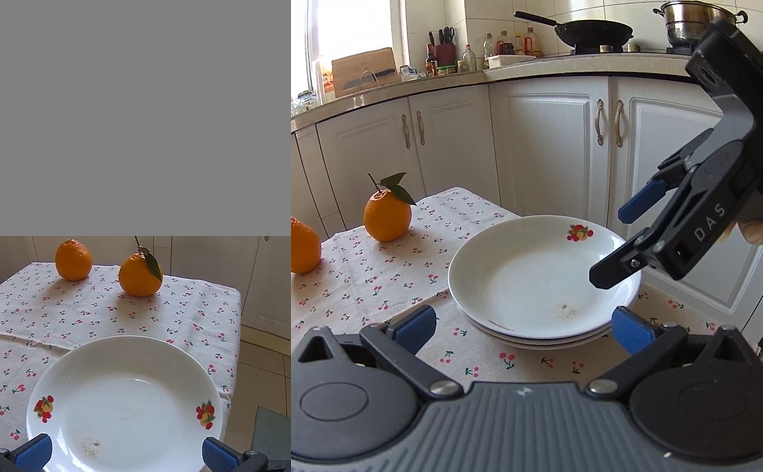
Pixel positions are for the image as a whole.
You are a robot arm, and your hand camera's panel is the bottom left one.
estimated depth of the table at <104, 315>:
38.6 cm
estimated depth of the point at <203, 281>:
48.0 cm
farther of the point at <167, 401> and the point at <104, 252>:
The point at <104, 252>
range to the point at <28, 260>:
130.9 cm
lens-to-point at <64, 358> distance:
24.6 cm
